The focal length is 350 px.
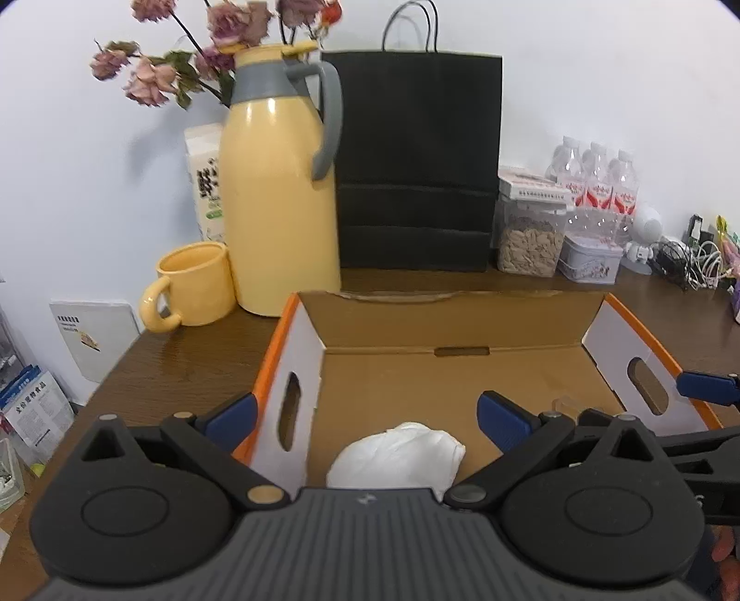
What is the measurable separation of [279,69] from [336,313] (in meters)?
0.264

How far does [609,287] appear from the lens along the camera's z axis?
0.476 m

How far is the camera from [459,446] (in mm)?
224

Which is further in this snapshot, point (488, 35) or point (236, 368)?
point (488, 35)

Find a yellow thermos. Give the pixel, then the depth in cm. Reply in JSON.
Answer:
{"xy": [278, 194], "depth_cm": 33.8}

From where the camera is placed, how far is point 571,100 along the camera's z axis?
45.2 centimetres

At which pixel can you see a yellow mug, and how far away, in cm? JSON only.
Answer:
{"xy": [194, 287], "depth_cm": 36.9}

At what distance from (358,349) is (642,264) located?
0.617m

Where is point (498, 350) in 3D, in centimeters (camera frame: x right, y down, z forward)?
(13.7, 4.4, 34.4)

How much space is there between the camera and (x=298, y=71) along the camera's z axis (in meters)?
0.287

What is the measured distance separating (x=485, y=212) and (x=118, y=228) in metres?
0.775

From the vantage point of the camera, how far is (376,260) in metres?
0.522

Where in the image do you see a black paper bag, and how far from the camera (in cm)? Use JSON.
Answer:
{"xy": [416, 162], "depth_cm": 44.9}

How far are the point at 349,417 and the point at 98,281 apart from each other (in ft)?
2.795

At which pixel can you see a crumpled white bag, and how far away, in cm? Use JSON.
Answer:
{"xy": [398, 456], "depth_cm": 22.3}

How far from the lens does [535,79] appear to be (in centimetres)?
44.5

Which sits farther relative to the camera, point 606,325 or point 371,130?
point 371,130

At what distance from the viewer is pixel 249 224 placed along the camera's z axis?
0.354 m

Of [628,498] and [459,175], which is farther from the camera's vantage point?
[459,175]

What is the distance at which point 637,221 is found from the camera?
0.504 metres

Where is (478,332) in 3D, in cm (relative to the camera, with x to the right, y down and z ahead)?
(11.1, 2.4, 33.5)

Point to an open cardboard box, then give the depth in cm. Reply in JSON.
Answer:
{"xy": [463, 370], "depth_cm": 32.2}
